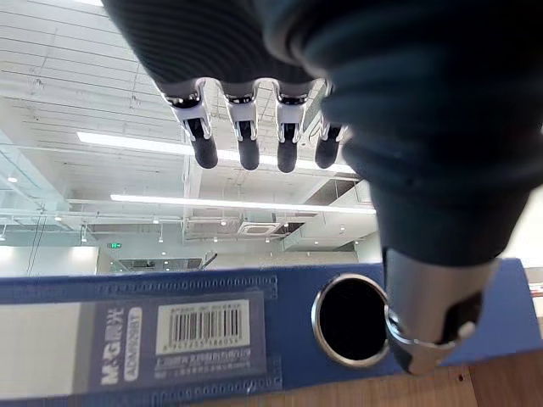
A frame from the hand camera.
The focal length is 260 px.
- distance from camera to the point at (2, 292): 11.6 cm
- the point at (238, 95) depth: 11.9 cm
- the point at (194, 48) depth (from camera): 6.4 cm
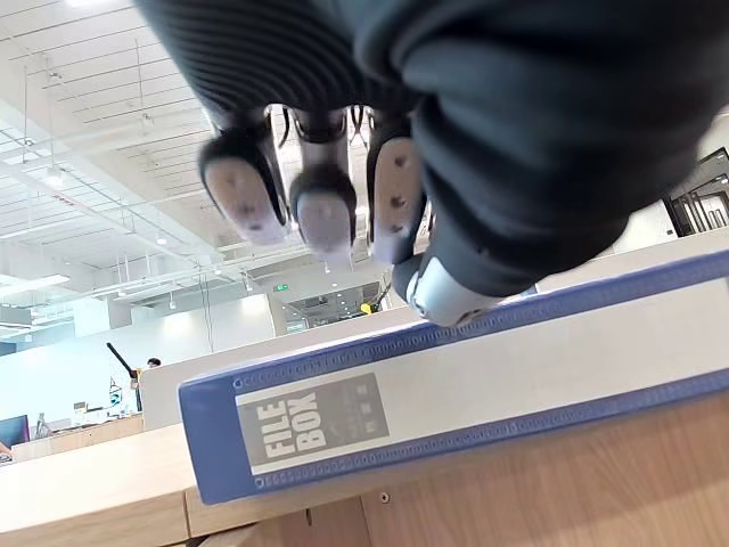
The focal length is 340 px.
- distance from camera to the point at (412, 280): 11.7 cm
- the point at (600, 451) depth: 13.6 cm
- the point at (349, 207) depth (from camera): 12.1 cm
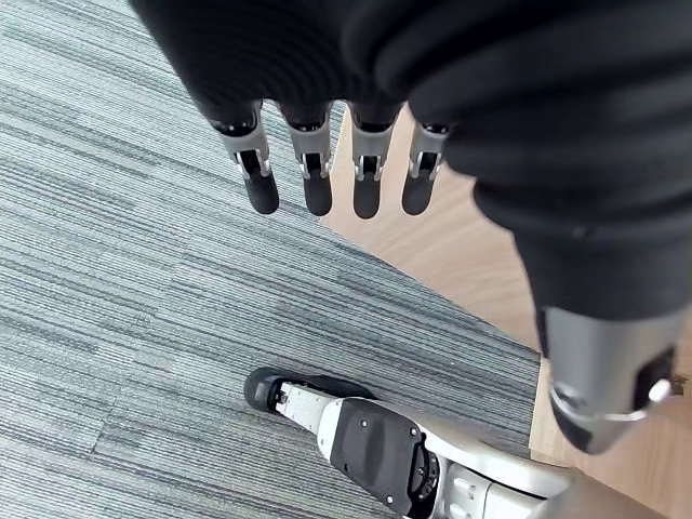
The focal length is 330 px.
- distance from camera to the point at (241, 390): 46.2 cm
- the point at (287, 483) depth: 44.7 cm
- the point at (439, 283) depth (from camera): 45.9 cm
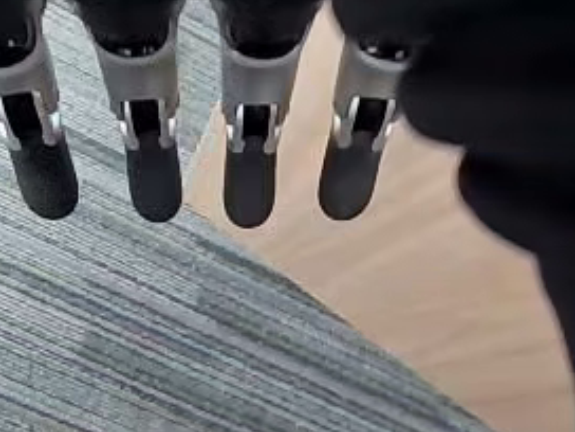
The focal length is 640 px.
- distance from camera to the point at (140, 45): 12.9 cm
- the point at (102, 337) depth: 51.6 cm
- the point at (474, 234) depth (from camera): 35.4 cm
